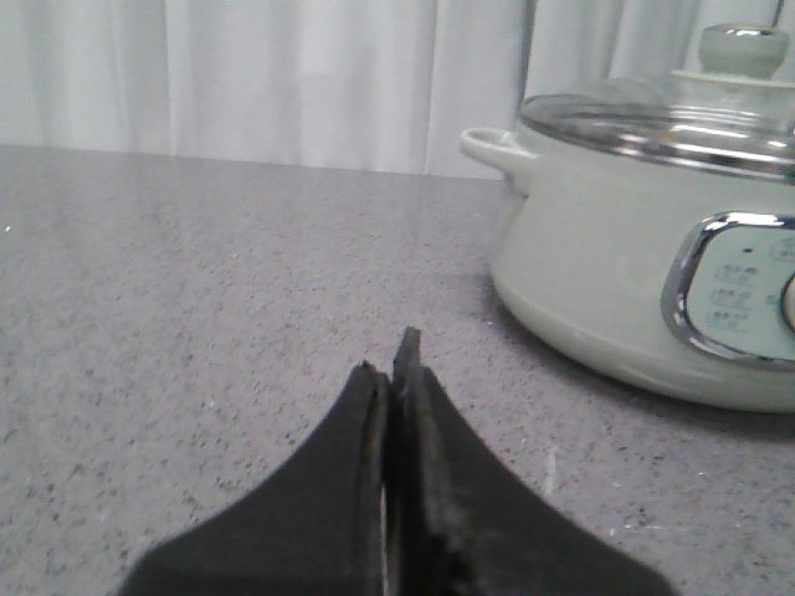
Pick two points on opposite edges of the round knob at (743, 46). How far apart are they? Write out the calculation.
Real span ~ 2.6 cm
Edges: (740, 74), (746, 25)
Span in the image = sqrt((746 - 740)**2 + (74 - 25)**2) = 49 px
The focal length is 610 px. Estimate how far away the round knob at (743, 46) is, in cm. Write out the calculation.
Depth = focal length * real span / span in the image = 610 * 2.6 / 49 = 32.4 cm
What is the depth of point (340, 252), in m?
0.50
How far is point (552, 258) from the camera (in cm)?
33.3
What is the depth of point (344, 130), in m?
0.76
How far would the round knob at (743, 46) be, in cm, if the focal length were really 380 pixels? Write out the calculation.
Depth = focal length * real span / span in the image = 380 * 2.6 / 49 = 20.2 cm
